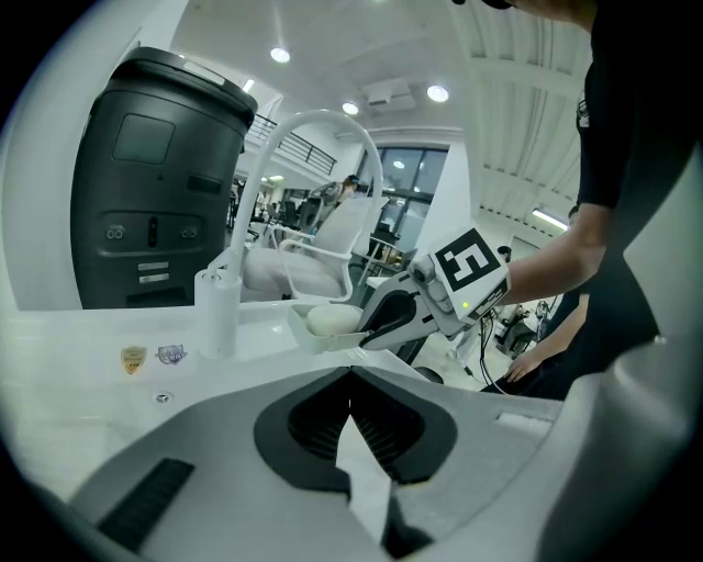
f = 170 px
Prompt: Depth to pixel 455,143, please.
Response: 341.2 centimetres.

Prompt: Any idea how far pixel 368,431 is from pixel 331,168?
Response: 775.6 centimetres.

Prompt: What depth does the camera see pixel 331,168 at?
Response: 610.5 centimetres.

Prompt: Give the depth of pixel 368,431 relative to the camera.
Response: 7.8 centimetres.

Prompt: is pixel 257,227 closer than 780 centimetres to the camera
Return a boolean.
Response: True

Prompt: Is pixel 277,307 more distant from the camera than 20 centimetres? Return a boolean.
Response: True

